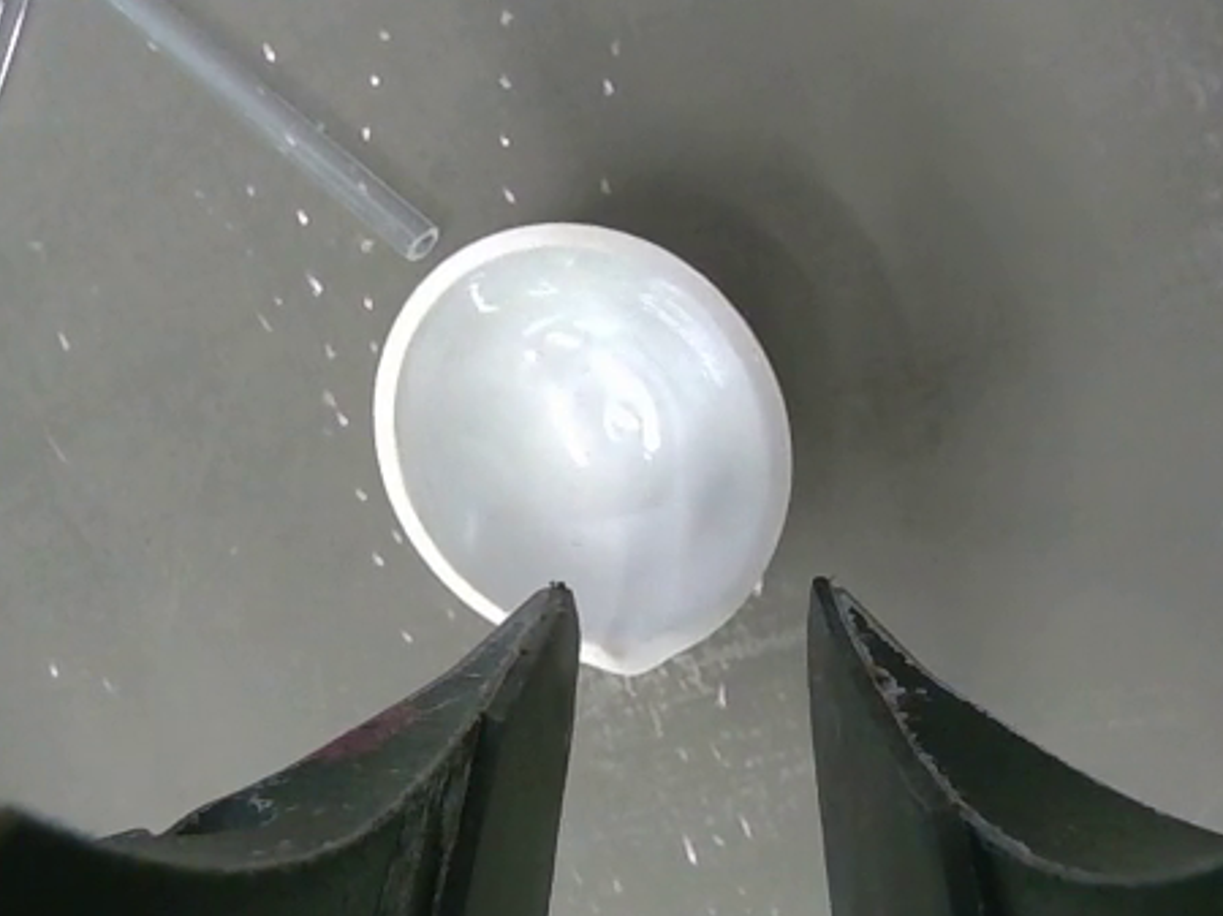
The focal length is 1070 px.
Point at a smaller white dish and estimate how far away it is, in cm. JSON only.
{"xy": [585, 430], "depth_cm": 16.2}
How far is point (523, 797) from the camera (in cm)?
10.2
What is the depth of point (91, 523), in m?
0.223
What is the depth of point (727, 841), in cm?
19.1
